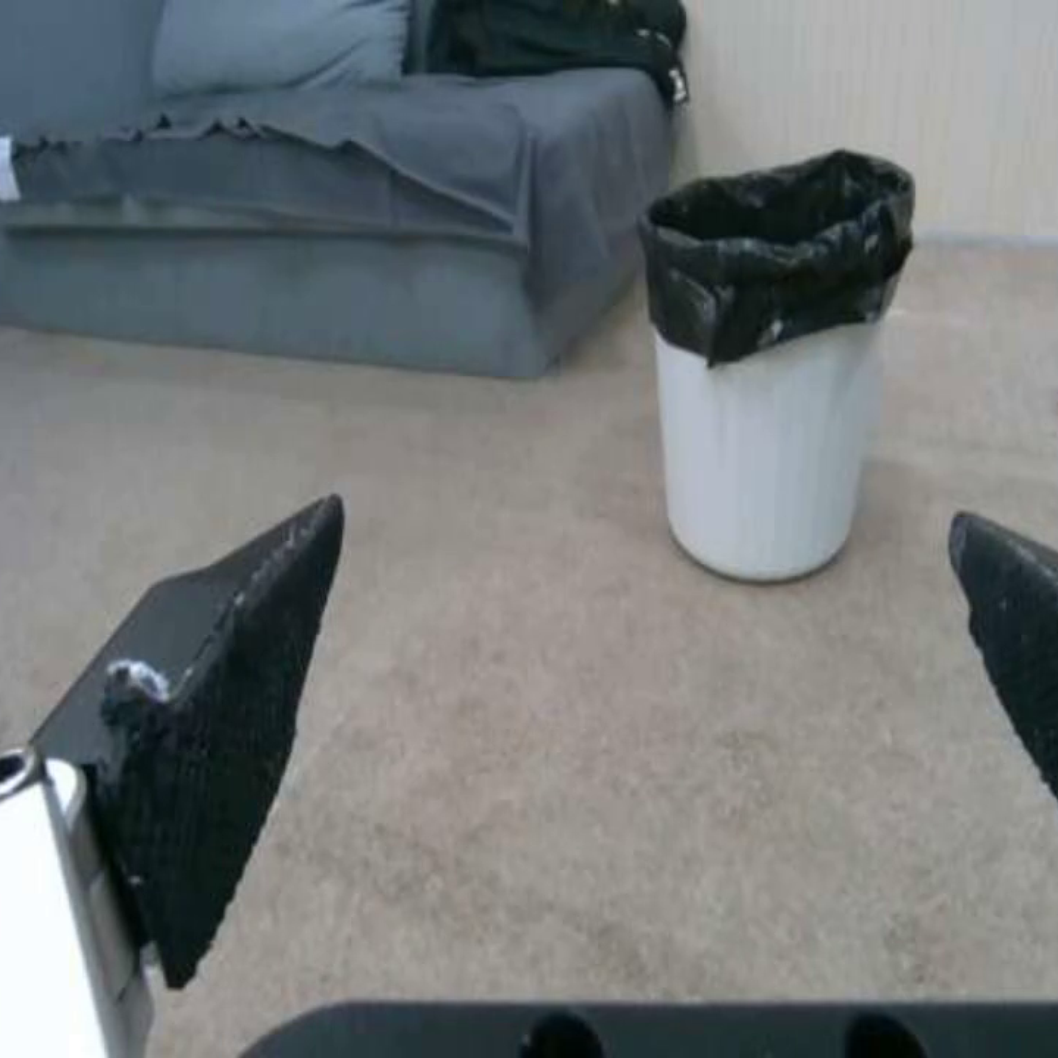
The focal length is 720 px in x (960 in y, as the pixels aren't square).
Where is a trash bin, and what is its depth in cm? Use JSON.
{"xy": [776, 266], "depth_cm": 57.0}
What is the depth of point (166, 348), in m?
1.37
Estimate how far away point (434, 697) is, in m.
0.63
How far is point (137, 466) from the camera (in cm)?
101.1
